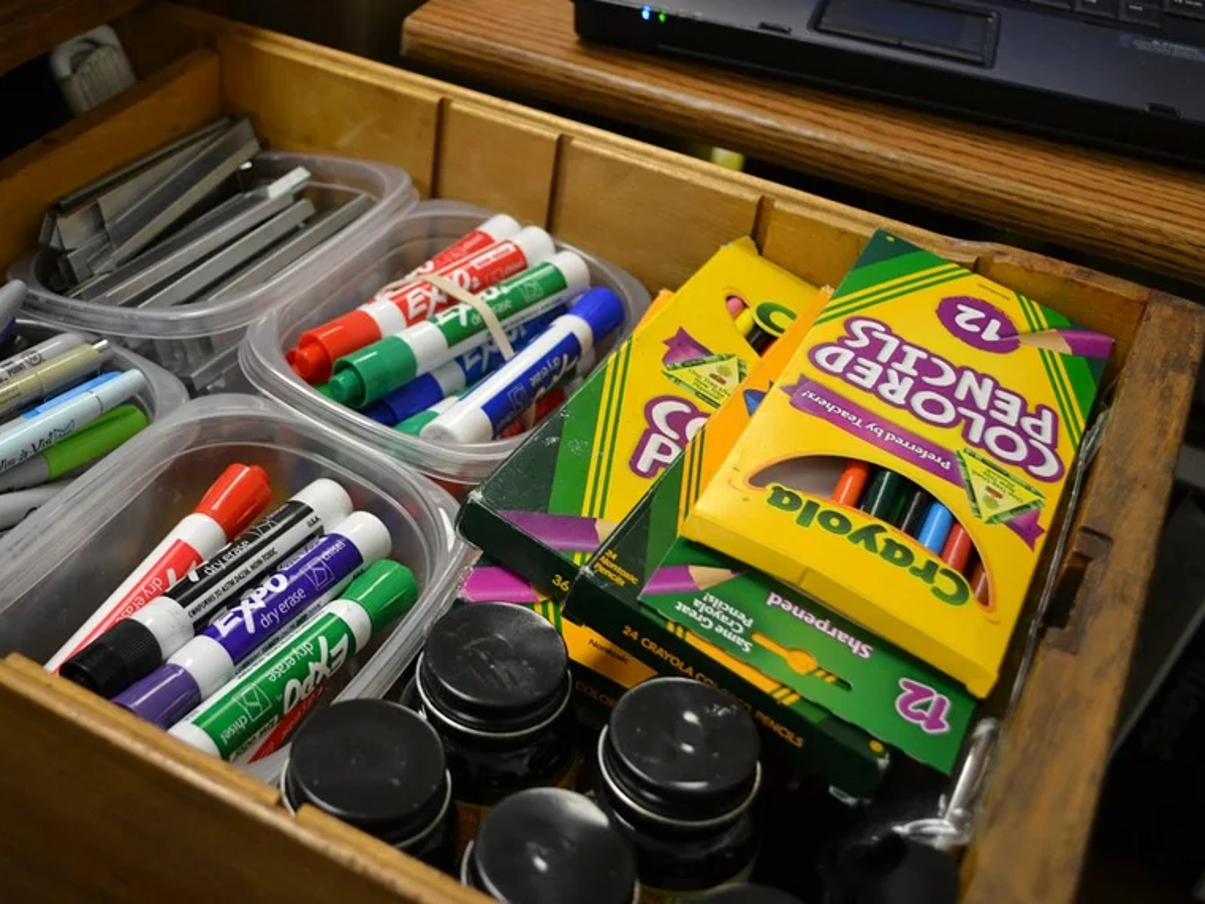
(1) Which object lies further away from the lens, the glass jar at pixel <499, 703> or the purple marker at pixel <257, 622>?
Solution: The purple marker.
(2) In this image, is the crayola colored pencils box at pixel <920, 455> narrower than 7 centimetres? True or false?
Solution: False.
(3) In this picture, how far from the camera is the crayola colored pencils box at pixel <920, 455>? No need to be exact. Spell it out.
Solution: Fifty-four centimetres.
(4) Set the gripper width for the glass jar at pixel <499, 703>: how wide is it? No need to be exact. Spell it out.
Solution: Five centimetres.
